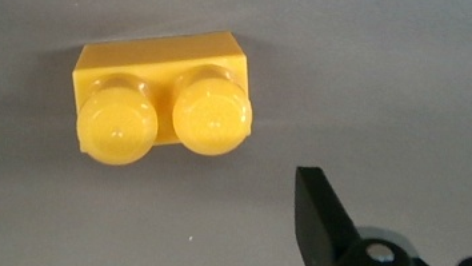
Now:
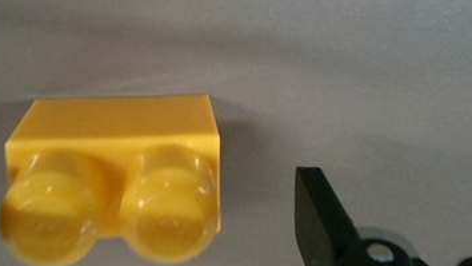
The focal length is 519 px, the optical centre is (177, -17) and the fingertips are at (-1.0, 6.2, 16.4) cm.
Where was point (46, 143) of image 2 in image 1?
[105, 70]
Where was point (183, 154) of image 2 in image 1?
[217, 70]
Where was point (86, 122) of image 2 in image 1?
[132, 55]
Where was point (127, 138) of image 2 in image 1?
[170, 63]
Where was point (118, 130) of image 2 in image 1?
[161, 58]
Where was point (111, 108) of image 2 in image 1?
[150, 45]
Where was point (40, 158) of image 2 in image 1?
[101, 82]
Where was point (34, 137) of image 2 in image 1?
[94, 66]
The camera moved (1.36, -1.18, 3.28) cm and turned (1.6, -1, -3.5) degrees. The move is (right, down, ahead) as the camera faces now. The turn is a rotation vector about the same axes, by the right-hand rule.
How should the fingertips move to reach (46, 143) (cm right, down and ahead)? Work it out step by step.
In image 1: (105, 70)
Lens distortion: small
Corrected for the turn = (105, 70) rotated by (-1.6, 1, 3.5) degrees = (108, 80)
Shift in y = 80 - 143 = -63 px
Pixels from centre = 80 - (-17) = 97 px
Depth = (focal length · move down - pixels from centre · move ahead) / shift = (519 · (-1.18) - 97 · 3.28) / (-63) = (-612.42 - 318.16) / (-63) = -930.58 / (-63) = 14.8 cm
Right of the camera = (x - centre x) · depth / focal length = (46 - 177) · 14.8 / 519 = -3.7 cm
Down from the camera = (y - centre y) · depth / focal length = (143 - (-17)) · 14.8 / 519 = 4.6 cm
From the fingertips = (right, down, depth) - fingertips = (-3.7, 4.6, 14.8) - (-1.0, 6.2, 16.4) = (-2.7, -1.6, -1.6) cm
Would closing now pinch that exact spot? no
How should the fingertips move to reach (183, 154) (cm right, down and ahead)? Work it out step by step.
In image 1: (217, 70)
Lens distortion: small
Corrected for the turn = (217, 70) rotated by (-1.6, 1, 3.5) degrees = (220, 88)
Shift in y = 88 - 154 = -66 px
Pixels from centre = 88 - (-17) = 105 px
Depth = (focal length · move down - pixels from centre · move ahead) / shift = (519 · (-1.18) - 105 · 3.28) / (-66) = (-612.42 - 344.4) / (-66) = -956.82 / (-66) = 14.5 cm
Right of the camera = (x - centre x) · depth / focal length = (183 - 177) · 14.5 / 519 = 0.2 cm
Down from the camera = (y - centre y) · depth / focal length = (154 - (-17)) · 14.5 / 519 = 4.8 cm
From the fingertips = (right, down, depth) - fingertips = (0.2, 4.8, 14.5) - (-1.0, 6.2, 16.4) = (1.2, -1.4, -1.9) cm
Would closing now pinch that exact spot? maybe
